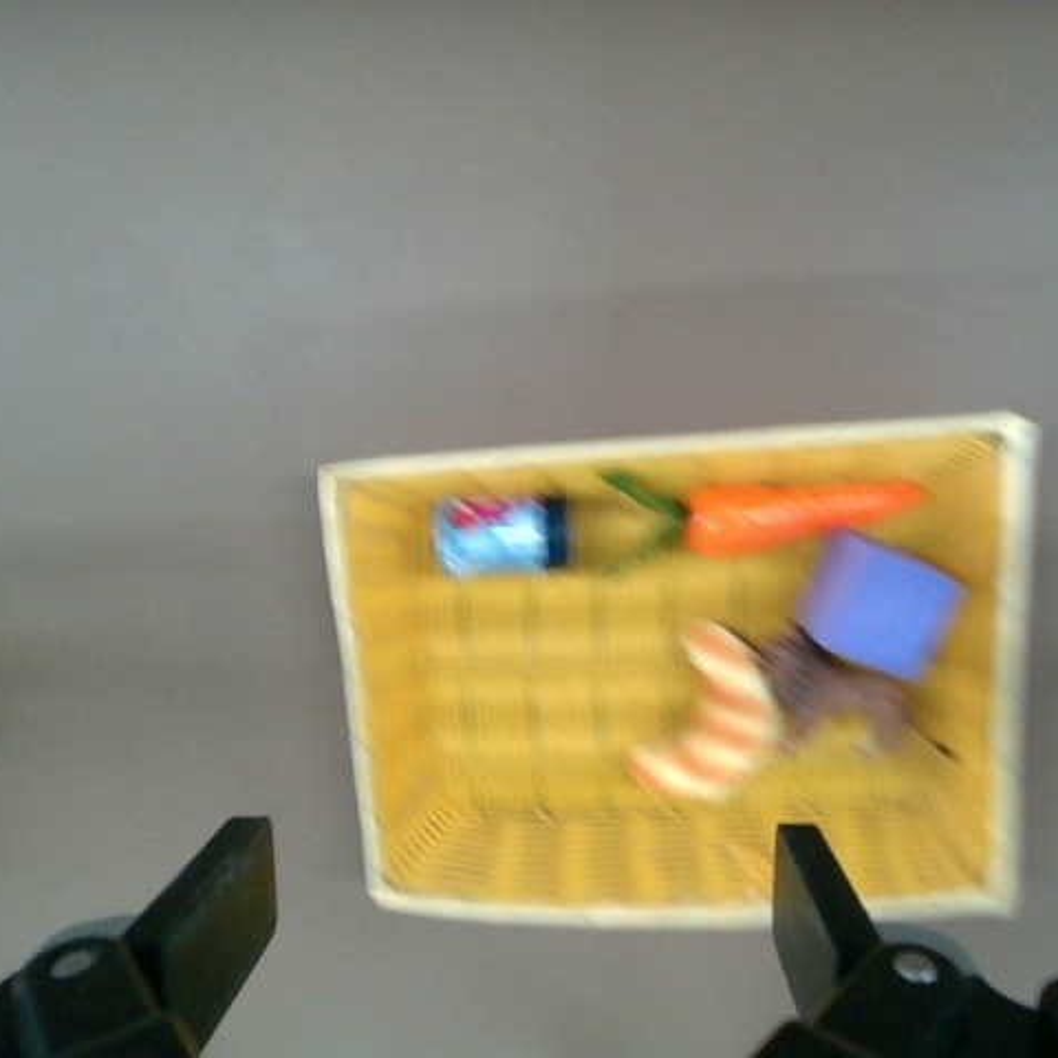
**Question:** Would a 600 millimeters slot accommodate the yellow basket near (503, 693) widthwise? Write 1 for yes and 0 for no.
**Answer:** 1

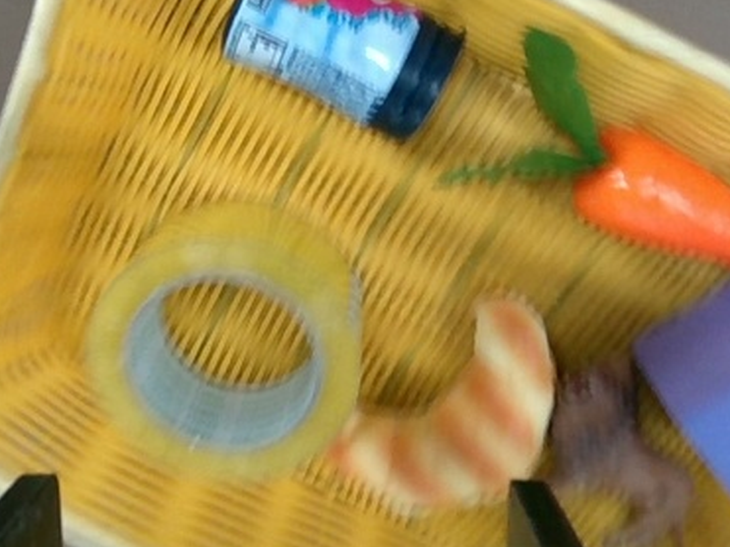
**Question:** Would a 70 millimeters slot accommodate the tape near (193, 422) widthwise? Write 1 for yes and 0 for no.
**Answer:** 0

